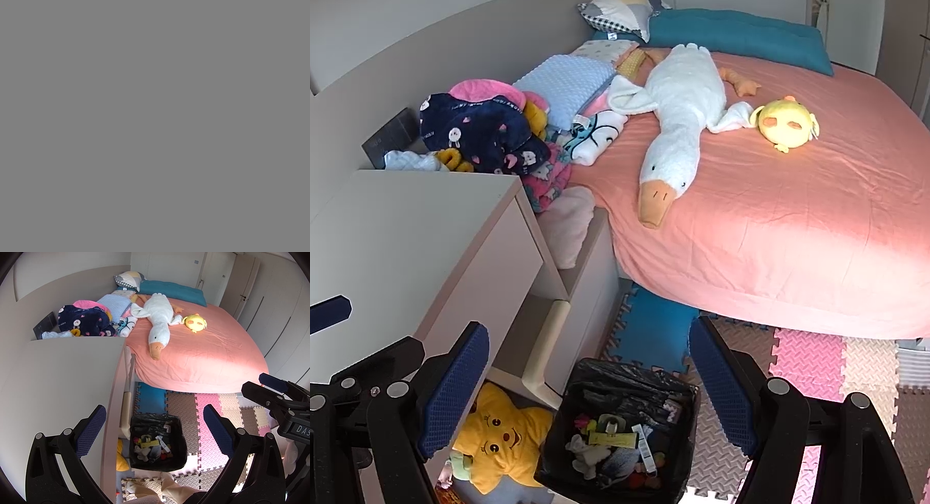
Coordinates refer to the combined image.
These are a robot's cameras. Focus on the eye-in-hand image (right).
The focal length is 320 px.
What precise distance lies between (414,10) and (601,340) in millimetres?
1154

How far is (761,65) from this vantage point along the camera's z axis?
4.305ft

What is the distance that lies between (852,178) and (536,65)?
1.268 m

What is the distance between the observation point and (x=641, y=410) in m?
0.839

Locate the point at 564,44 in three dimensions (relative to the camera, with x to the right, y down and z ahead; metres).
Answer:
(-0.253, -1.040, 1.311)

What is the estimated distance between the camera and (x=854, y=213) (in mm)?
679

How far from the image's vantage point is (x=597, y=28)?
1490 millimetres

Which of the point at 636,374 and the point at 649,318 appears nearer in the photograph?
the point at 636,374

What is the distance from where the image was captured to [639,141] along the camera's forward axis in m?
0.896

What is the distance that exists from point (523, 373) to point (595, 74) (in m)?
0.939

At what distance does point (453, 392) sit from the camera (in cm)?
7.8

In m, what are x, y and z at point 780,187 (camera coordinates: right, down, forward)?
(0.434, -0.168, 0.754)

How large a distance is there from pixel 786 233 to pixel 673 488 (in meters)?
0.670

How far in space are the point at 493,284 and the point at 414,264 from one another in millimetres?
114

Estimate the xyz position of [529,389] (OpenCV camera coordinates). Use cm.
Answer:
(-17.3, 27.2, 56.1)

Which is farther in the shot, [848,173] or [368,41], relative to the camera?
[848,173]

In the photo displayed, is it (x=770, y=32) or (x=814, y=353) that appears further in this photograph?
(x=770, y=32)

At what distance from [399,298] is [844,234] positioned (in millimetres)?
920

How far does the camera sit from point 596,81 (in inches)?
37.08

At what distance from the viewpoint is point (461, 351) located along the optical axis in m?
0.088

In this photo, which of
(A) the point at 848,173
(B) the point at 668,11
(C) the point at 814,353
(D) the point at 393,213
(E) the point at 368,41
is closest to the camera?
(D) the point at 393,213

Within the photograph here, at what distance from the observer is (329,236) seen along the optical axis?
1.264 feet

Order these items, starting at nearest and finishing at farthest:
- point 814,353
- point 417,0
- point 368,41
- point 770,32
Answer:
point 368,41
point 417,0
point 814,353
point 770,32
